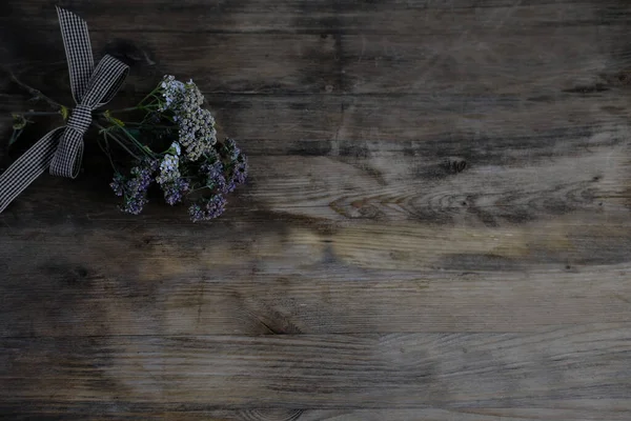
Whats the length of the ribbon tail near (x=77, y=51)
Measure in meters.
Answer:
0.06 m
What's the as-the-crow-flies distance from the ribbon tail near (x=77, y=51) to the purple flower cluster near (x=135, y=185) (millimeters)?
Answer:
98 mm
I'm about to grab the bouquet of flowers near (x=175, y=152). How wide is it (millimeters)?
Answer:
85 mm
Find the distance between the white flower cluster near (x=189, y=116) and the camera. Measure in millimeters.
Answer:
584 mm
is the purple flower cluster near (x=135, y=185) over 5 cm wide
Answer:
no
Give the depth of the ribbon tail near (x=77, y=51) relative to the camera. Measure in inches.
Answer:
24 in
